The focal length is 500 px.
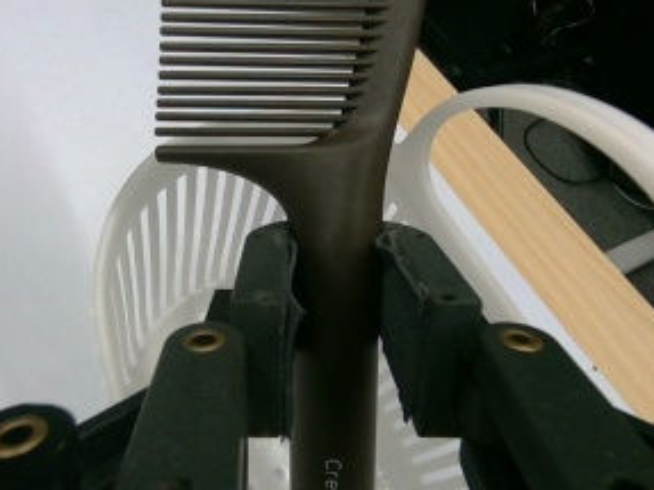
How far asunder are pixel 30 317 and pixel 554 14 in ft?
5.71

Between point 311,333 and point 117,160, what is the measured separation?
179mm

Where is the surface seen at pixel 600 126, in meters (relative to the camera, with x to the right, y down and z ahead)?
(0.051, -0.022, 0.095)

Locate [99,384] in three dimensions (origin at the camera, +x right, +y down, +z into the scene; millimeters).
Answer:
(-81, 50, 172)

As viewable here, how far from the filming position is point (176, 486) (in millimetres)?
47

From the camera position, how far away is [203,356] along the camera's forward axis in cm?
6.3

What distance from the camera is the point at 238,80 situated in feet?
0.27

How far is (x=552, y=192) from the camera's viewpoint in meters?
1.39

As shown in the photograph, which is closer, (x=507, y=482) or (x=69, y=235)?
(x=507, y=482)

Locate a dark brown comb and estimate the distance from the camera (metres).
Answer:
(313, 78), 0.080 metres

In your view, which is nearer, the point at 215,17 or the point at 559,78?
the point at 215,17

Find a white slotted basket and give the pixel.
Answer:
(135,281)

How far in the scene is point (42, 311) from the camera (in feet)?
0.59

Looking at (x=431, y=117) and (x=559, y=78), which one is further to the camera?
(x=559, y=78)

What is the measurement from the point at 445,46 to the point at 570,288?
1.41 m

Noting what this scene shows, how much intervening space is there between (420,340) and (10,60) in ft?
0.86

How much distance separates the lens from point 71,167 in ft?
0.71

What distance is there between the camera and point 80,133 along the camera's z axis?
0.23m

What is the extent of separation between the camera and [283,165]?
0.08 meters
